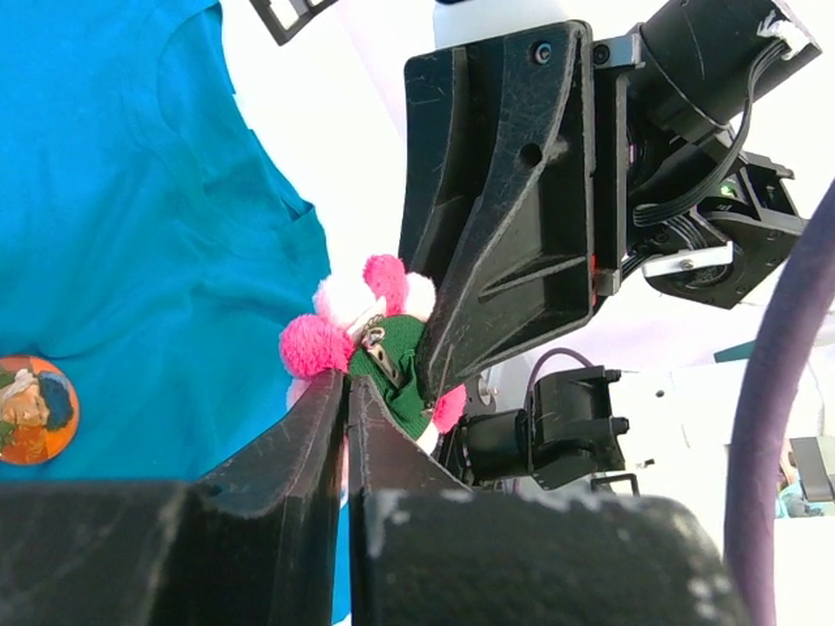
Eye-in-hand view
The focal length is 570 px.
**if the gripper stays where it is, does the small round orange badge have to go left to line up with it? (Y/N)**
N.

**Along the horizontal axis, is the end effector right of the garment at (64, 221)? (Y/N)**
Y.

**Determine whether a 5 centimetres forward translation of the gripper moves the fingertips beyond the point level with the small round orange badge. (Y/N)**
Y.

